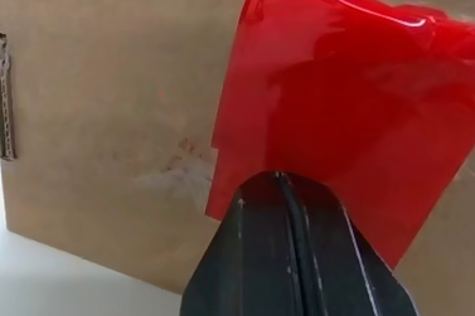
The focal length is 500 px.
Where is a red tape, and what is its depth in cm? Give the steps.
Position in the image: (369, 108)
Edges: (223, 85), (468, 153)
Apparent size = sqrt((468 - 223)^2 + (153 - 85)^2) = 254 px
Real size: about 4.4 cm
Distance = focal length * real size / apparent size = 500 * 4.4 / 254 = 8.7 cm
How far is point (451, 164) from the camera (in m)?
0.086
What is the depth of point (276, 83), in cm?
8.6
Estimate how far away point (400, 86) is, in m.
0.079
